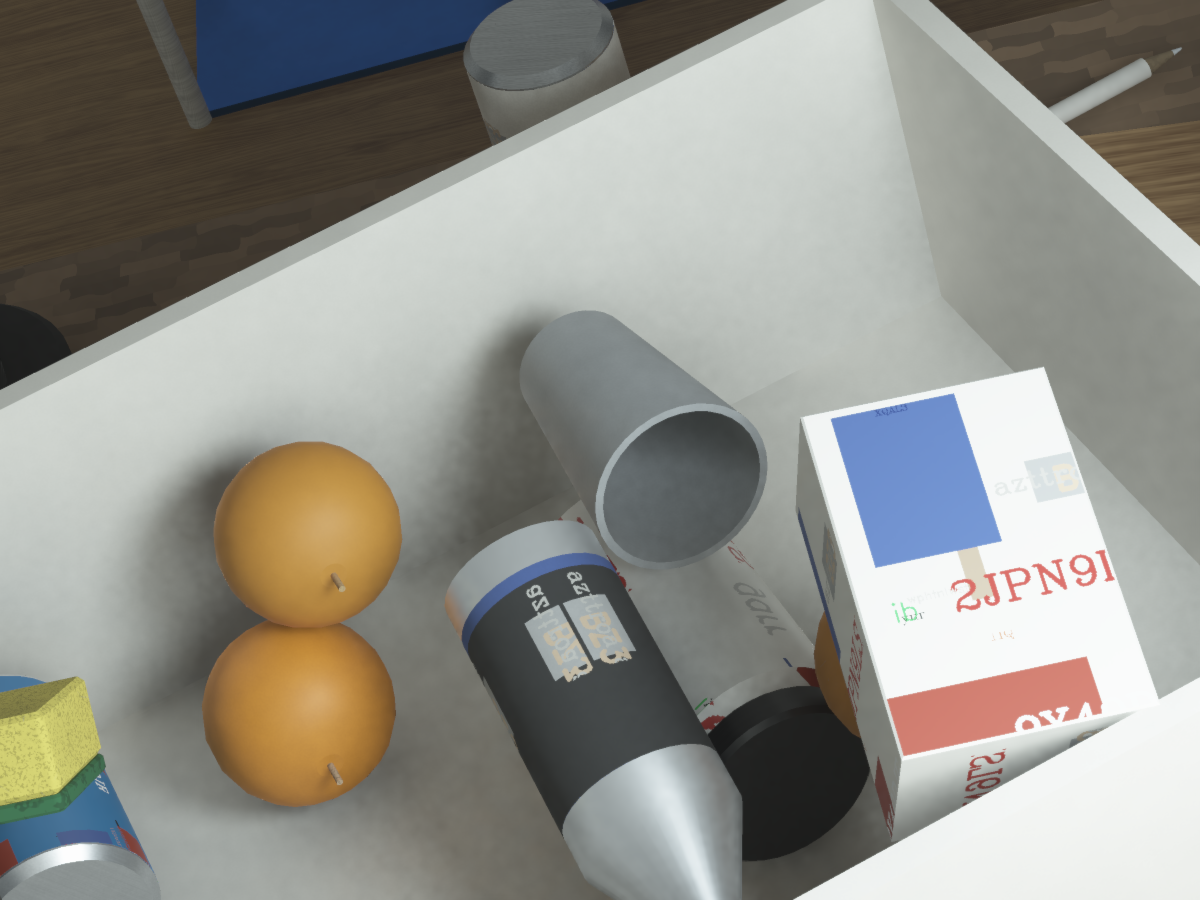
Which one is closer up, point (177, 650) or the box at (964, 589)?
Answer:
The box at (964, 589).
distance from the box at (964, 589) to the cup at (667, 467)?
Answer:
25.2 cm.
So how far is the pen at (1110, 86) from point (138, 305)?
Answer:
46.0 cm.
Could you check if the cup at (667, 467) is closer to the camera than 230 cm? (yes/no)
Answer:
Yes.
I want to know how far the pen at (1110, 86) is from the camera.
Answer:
139.5 cm.
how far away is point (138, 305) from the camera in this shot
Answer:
147.3 cm.
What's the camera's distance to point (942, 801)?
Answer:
95.2 cm.
